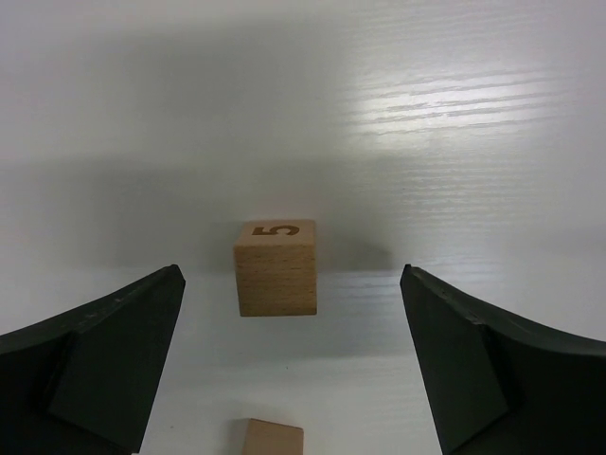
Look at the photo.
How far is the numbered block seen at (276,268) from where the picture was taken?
Measured from the camera, the numbered block seen at (276,268) is 0.136 m away.
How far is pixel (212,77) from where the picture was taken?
Measured from the camera, pixel (212,77) is 0.141 m away.
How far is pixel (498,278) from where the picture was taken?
Measured from the camera, pixel (498,278) is 0.165 m away.
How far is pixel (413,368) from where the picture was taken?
Measured from the camera, pixel (413,368) is 0.181 m away.
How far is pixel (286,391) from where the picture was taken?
Measured from the camera, pixel (286,391) is 0.188 m away.
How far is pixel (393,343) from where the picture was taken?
Measured from the camera, pixel (393,343) is 0.177 m away.
